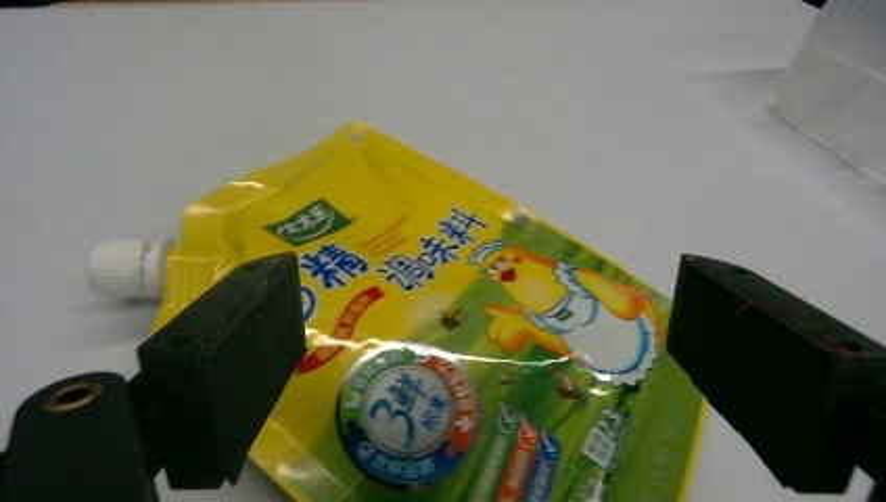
How far off is the white cap at <128, 262> from whoever took this picture?
[A] 16 centimetres
[B] 32 centimetres
A
For the white cap at <128, 262>, is its width over 5 centimetres?
[A] Yes
[B] No
B
